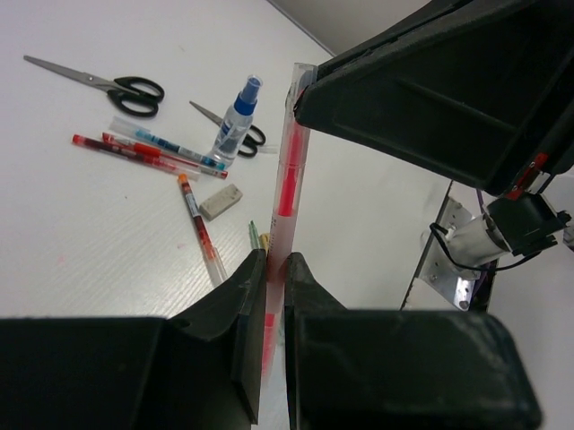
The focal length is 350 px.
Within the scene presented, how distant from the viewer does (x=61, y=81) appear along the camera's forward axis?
0.411 meters

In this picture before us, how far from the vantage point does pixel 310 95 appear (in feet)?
0.359

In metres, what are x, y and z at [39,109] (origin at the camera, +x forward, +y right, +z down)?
(0.382, -0.277, -0.121)

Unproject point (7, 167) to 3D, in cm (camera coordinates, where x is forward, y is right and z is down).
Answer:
(34.0, -27.7, -5.1)

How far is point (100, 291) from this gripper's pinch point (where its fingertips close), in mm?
249

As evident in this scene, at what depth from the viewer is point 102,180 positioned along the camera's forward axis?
0.375 m

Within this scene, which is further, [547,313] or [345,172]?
[547,313]

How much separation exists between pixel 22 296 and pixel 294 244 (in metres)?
0.278

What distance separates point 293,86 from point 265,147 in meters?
0.384

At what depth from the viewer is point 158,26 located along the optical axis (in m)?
0.526

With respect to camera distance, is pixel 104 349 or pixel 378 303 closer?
pixel 104 349

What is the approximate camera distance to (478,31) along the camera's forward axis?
10.8 cm

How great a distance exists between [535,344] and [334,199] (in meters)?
0.393

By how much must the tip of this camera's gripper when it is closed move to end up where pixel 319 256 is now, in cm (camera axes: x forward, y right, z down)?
(29.8, 4.4, 3.1)

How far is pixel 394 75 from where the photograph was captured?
0.111 meters

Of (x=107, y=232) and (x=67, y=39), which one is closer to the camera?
(x=107, y=232)

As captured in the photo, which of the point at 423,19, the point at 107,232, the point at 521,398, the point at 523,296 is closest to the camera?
the point at 521,398

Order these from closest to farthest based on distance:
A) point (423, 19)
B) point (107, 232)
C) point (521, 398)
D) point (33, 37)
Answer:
point (521, 398) → point (423, 19) → point (107, 232) → point (33, 37)

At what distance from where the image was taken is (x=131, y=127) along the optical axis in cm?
41.7

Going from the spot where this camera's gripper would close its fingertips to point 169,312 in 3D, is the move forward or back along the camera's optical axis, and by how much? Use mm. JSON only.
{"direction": "forward", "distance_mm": 191}

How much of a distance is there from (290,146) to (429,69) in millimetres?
51

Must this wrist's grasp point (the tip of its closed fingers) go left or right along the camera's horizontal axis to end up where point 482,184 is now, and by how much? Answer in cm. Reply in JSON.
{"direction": "right", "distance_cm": 7.9}

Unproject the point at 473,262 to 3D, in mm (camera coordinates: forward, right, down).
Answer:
(517, 274, 65)

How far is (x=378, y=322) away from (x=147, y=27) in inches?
23.86

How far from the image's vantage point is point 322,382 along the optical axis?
1.22 inches

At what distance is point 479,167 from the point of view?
0.420 ft

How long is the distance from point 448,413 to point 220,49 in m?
0.617
